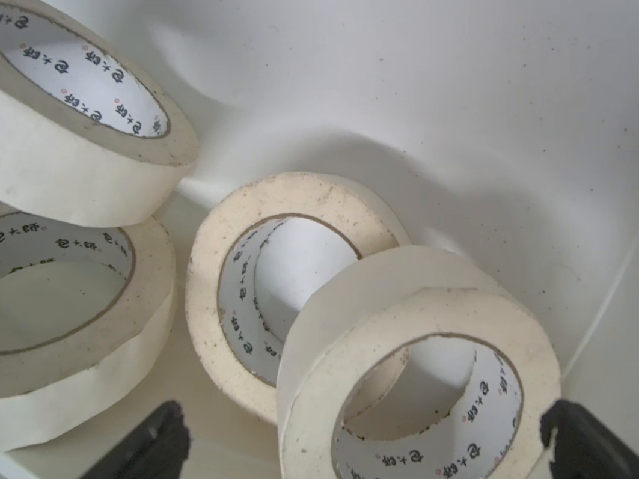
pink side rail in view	0.
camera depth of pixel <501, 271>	8.0 inches.
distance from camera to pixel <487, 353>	7.5 inches.
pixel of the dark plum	Not found.
